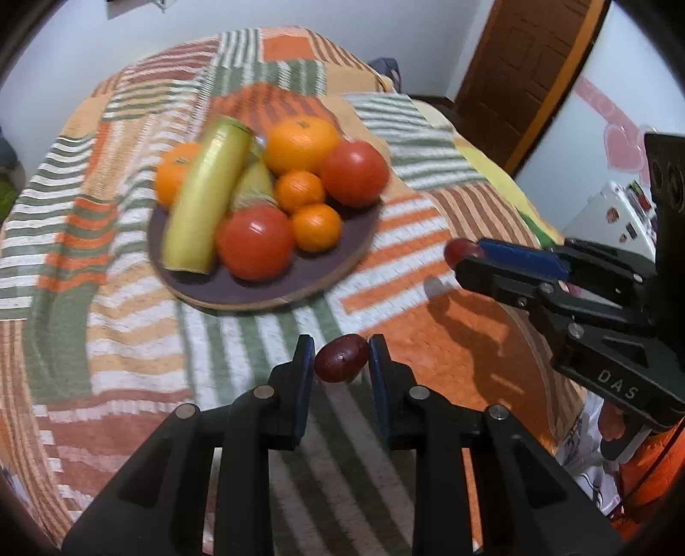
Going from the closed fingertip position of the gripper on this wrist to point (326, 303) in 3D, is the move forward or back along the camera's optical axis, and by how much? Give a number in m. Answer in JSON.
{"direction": "forward", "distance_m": 0.037}

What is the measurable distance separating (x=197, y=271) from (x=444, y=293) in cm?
16.6

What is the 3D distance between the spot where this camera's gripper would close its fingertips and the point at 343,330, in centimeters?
2.9

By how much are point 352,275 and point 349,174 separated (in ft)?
0.223

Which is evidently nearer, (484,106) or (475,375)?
(475,375)

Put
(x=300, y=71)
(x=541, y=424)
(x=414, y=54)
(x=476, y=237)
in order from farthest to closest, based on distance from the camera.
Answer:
1. (x=414, y=54)
2. (x=300, y=71)
3. (x=476, y=237)
4. (x=541, y=424)

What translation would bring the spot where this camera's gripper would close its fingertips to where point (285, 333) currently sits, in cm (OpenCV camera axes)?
(-3.5, 0.0, 2.2)

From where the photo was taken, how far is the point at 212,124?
0.143 m

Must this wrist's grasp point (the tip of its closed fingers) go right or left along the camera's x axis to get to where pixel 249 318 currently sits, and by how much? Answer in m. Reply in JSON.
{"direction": "left", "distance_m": 0.057}

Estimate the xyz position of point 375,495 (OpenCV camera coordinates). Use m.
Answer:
(0.015, 0.105, 0.092)

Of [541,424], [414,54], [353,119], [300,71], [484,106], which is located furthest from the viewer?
[484,106]

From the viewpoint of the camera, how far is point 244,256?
0.140 meters

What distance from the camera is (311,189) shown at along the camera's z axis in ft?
0.576

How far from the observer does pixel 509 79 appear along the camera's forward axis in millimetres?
1159

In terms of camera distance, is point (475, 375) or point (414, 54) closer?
point (475, 375)

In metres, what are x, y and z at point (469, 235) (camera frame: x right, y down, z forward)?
(0.116, -0.037, 0.220)

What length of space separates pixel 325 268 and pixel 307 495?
0.430 ft

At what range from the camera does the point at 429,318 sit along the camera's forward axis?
167mm

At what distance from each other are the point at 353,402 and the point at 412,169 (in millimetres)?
240

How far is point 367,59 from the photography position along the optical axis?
1.186 meters

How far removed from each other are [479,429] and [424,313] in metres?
0.109

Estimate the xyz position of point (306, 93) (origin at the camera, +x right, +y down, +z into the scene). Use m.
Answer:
(-0.061, -0.300, 0.354)

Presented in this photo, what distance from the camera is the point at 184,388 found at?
12.4 centimetres

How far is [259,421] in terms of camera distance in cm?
6.4

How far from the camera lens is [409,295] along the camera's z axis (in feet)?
0.570

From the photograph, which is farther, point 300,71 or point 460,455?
point 300,71

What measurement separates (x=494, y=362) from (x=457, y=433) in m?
0.115
